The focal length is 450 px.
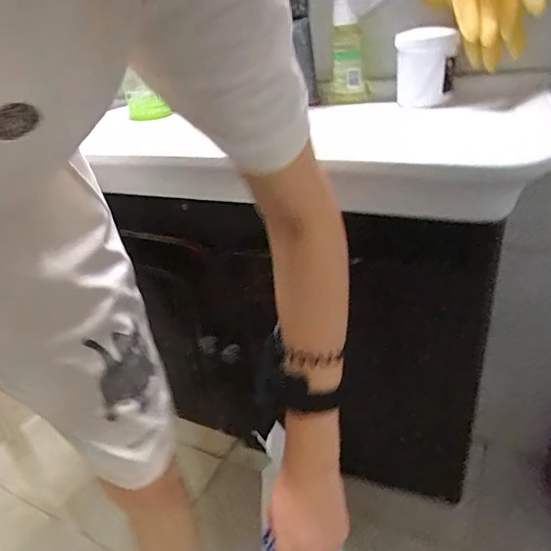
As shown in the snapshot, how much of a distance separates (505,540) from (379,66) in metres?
0.92

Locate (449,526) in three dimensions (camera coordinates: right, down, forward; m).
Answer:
(0.361, 0.522, 0.931)

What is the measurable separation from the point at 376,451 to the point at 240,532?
1.805ft

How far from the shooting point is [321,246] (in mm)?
346

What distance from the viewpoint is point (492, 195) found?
0.39m

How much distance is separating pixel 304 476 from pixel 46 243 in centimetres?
33.6

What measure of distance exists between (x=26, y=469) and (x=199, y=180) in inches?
40.34

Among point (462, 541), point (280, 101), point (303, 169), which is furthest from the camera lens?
point (462, 541)

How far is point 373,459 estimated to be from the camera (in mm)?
749

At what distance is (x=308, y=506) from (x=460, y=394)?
30.2 cm

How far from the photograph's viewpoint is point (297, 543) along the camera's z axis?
40.2 cm

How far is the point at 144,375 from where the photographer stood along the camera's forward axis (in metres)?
0.57

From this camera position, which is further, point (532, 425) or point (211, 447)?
point (211, 447)

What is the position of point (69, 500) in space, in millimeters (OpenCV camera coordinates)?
(-513, 561, 1116)

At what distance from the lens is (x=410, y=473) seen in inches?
27.64

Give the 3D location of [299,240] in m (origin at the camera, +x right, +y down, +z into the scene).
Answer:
(0.019, -0.028, 0.356)

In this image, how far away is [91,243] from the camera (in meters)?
0.49

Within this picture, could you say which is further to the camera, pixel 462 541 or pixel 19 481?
pixel 19 481

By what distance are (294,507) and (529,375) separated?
754 mm

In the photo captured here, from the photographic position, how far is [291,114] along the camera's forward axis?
0.29m

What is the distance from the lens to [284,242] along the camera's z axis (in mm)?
370

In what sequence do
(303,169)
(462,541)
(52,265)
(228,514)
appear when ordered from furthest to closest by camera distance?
(228,514) → (462,541) → (52,265) → (303,169)

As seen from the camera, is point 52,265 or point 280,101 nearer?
point 280,101
